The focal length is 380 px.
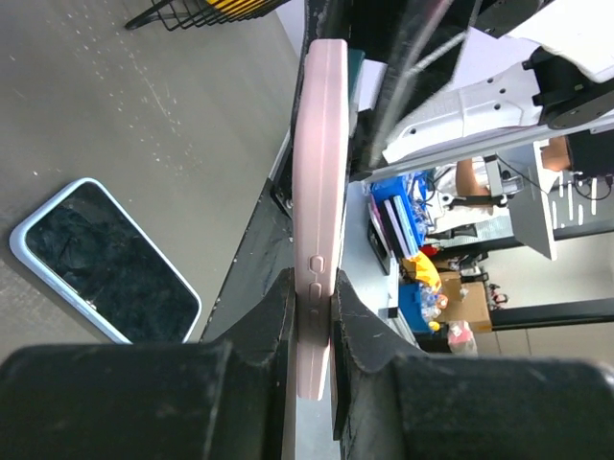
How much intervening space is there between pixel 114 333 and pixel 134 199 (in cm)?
11.1

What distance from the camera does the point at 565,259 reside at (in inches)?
190.17

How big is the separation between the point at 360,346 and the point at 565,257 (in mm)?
5805

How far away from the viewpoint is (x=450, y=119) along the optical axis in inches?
18.36

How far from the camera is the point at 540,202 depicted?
3.204ft

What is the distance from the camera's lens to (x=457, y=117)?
46.3cm

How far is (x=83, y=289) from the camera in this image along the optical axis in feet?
0.82

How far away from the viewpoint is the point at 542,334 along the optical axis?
3.99 m

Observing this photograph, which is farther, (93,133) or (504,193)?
(504,193)

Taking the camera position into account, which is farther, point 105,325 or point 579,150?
point 579,150

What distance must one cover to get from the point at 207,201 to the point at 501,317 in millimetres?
4637

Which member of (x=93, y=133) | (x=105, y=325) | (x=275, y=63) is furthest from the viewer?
(x=275, y=63)

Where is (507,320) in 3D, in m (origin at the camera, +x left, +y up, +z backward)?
(-2.216, -1.022, -4.225)

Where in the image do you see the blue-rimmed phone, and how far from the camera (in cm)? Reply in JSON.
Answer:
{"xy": [105, 264], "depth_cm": 26.6}

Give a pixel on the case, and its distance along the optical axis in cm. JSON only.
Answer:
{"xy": [321, 144], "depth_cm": 8.3}

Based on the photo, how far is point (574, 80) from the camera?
41.0 centimetres

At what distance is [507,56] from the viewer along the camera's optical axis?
0.66 metres

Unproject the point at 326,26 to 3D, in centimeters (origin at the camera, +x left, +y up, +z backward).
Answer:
(-0.6, 7.9, -14.3)

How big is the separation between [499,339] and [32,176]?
15.702 feet
